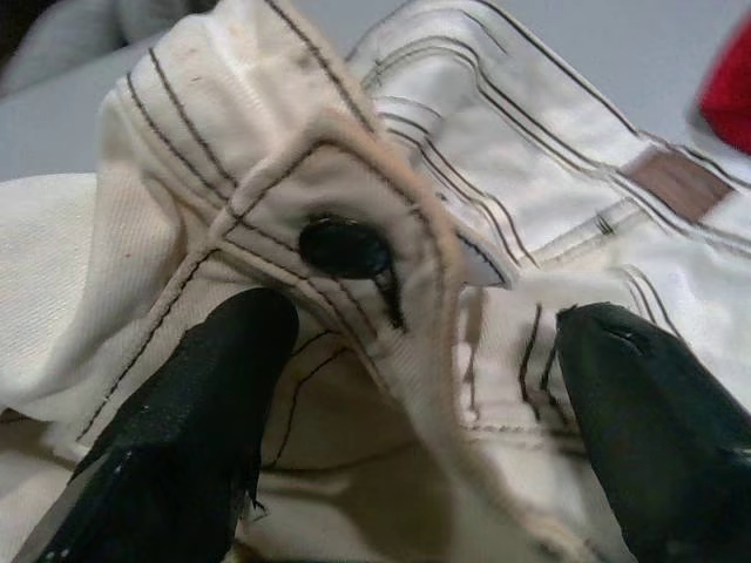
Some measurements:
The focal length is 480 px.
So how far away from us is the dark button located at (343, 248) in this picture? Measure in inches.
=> 3 in
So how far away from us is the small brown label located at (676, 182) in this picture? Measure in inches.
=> 8 in
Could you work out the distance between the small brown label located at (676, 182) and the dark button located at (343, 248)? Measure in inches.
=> 7 in
